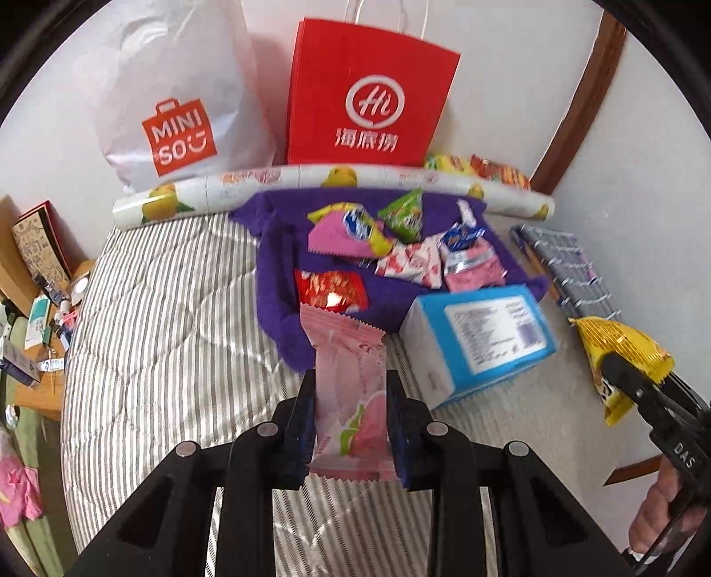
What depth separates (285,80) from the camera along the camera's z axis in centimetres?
31.7

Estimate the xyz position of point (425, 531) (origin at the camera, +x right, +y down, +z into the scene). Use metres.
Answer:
(0.062, 0.185, 0.165)

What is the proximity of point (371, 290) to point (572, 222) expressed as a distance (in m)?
0.685

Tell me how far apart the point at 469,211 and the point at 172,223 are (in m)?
0.413

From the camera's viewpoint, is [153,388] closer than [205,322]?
Yes

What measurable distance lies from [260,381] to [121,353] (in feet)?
0.507

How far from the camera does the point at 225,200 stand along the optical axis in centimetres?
30.8

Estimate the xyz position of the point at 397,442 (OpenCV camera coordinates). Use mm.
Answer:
(15, 42, 78)

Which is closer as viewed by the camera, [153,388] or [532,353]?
[153,388]

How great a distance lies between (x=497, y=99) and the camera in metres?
0.399

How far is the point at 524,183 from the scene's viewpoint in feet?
1.733

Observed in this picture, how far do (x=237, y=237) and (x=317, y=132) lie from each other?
0.616 ft

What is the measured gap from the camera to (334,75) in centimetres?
25.4

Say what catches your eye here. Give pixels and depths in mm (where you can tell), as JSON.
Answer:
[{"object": "lemon-print roll", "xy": [311, 182], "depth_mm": 333}, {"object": "yellow bag", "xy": [622, 342]}, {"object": "pink snack packet", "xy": [345, 346], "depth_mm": 120}, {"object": "red paper bag", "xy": [369, 93], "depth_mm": 286}, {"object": "blue box", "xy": [489, 342], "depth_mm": 214}, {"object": "cluttered bedside shelf", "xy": [31, 284]}]

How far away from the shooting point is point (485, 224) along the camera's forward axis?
381 millimetres

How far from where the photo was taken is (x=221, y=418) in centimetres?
19.5

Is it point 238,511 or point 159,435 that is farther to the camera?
point 159,435

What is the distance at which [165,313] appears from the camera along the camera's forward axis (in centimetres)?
23.8
